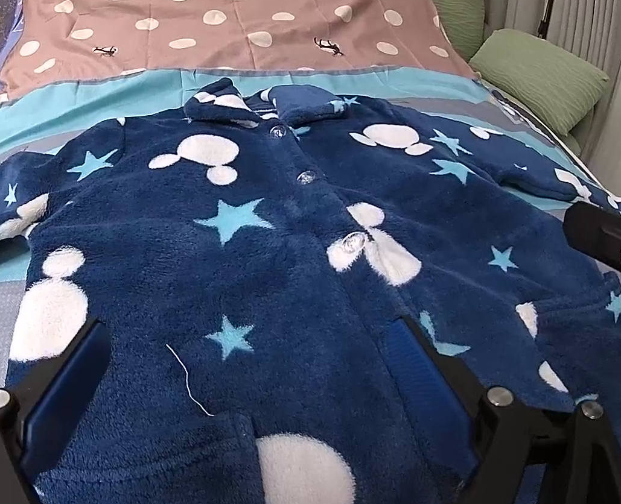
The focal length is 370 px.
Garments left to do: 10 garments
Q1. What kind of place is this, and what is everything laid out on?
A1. It looks like a bedroom, with things laid out on a bed covered in patterned and striped bedding.

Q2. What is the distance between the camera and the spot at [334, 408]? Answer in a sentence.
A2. Relative to the camera, the spot at [334, 408] sits at a depth of 15.9 cm.

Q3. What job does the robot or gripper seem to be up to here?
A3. It seems to be about to handle the garment spread out in front of it, perhaps to fold it or pick off the loose white thread.

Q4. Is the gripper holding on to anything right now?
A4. No, the gripper's jaws are open and don't appear to be holding anything.

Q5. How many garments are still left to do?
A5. There are 10 garments left to do.

